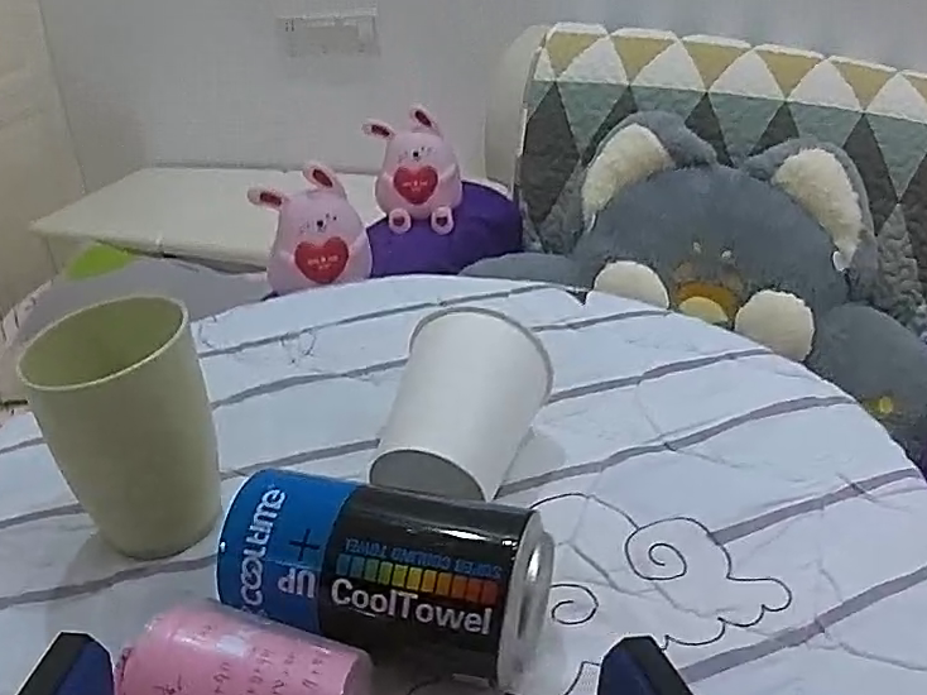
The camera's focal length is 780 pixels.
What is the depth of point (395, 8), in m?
1.238
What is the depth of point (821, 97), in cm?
80.4
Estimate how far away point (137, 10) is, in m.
1.571
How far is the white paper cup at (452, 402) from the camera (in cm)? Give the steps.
Physical size ≈ 5.9 cm
Endpoints: (401, 386), (529, 426)
Apparent size = √((529 - 401)² + (426 - 386)²) = 134 px
Depth = focal length · physical size / apparent size = 780 · 5.9 / 134 = 34.3 cm
